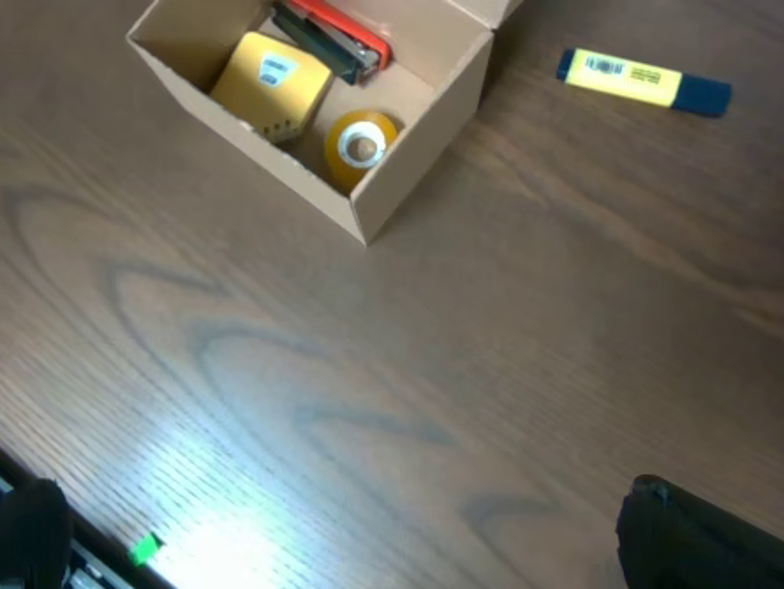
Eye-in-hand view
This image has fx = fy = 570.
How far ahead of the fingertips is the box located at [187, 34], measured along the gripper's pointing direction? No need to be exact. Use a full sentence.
For the fingertips to be even with the box located at [187, 34], the arm must advance 15 inches.
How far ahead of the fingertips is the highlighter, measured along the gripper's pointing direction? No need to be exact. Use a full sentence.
For the fingertips to be even with the highlighter, the arm must advance 15 inches.
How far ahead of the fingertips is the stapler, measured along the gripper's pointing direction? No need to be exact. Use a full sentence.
For the fingertips to be even with the stapler, the arm must advance 16 inches.
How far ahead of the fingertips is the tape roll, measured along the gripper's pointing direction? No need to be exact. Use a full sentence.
For the fingertips to be even with the tape roll, the arm must advance 15 inches.
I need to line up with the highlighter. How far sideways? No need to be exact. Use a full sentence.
Taken left-right from the claw, the highlighter is located 8 inches right.
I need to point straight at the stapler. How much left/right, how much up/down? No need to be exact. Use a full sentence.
Aiming the tool tip at the stapler without moving forward requires 0 inches right and 3 inches up.
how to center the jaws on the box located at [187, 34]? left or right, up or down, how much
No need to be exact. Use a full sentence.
The in-plane displacement between the gripper axis and the box located at [187, 34] amounts to 4 inches left and 3 inches up.
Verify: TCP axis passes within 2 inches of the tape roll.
yes
